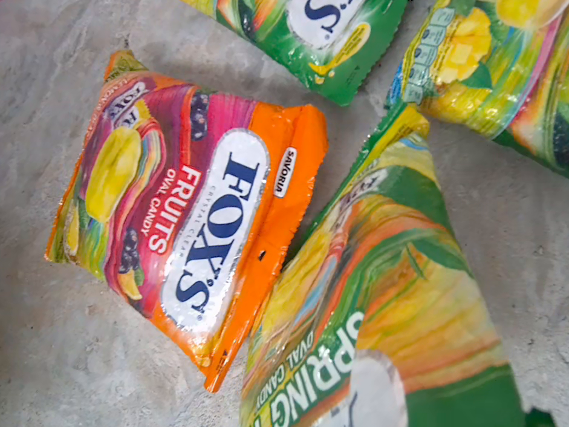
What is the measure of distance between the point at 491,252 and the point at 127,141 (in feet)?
0.650

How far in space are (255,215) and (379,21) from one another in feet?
0.369

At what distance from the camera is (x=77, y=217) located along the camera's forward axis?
0.260 m

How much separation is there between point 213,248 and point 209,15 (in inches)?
5.49

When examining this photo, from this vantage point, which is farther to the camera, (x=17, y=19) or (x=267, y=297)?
(x=17, y=19)

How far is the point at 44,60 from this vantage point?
0.359 meters

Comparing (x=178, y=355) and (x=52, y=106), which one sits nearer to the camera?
(x=178, y=355)

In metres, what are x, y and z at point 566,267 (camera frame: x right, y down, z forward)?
(0.124, 0.023, 0.159)

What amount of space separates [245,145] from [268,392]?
10.9cm

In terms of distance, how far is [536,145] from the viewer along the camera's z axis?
0.507 ft

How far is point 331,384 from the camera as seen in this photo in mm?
119

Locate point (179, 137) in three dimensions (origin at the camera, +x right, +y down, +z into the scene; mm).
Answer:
(-52, -36, 228)

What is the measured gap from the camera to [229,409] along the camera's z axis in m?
0.230

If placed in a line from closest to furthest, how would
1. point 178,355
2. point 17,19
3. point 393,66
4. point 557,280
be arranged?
point 557,280, point 393,66, point 178,355, point 17,19

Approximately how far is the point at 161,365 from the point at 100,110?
14.3 cm

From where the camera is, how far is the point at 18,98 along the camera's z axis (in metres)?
0.367

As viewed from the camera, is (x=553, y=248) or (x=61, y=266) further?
(x=61, y=266)

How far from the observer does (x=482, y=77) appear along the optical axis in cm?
16.5

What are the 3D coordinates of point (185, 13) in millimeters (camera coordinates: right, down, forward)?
(-62, -123, 297)

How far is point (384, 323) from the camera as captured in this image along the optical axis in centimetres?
9.3

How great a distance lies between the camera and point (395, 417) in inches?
2.98

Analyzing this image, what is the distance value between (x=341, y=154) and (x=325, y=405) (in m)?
0.136

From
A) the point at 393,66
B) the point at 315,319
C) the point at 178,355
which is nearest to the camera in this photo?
the point at 315,319
